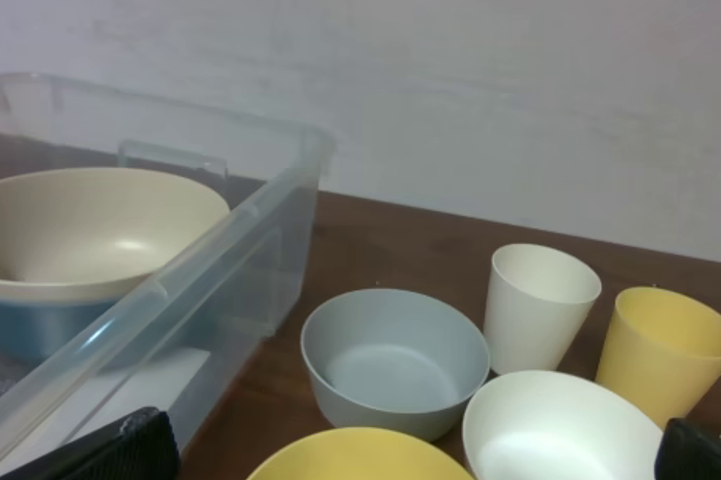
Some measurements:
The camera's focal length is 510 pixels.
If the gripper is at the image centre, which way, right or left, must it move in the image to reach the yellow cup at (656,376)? right
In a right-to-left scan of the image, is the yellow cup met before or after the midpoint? before
